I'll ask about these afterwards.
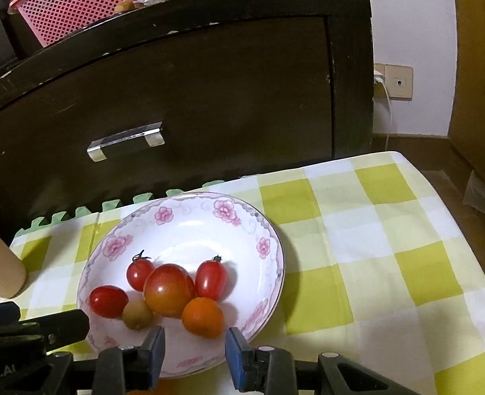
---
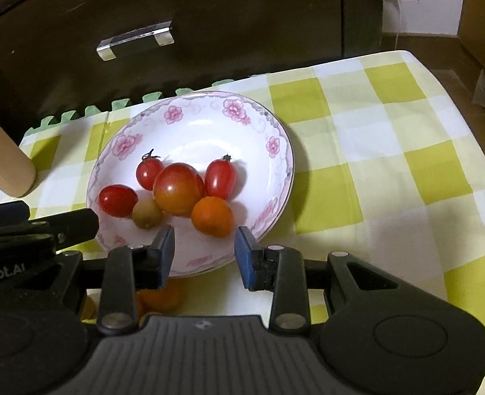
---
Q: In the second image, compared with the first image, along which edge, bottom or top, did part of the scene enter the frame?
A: bottom
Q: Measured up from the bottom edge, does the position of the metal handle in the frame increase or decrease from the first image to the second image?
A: increase
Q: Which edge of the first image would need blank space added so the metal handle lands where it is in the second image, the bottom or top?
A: bottom
